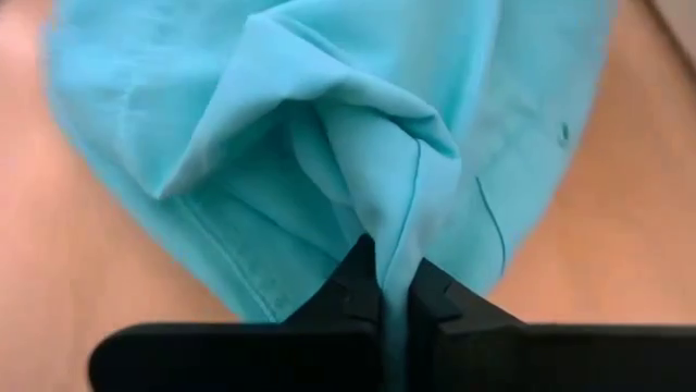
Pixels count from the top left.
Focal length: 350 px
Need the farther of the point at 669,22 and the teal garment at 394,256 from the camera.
the point at 669,22
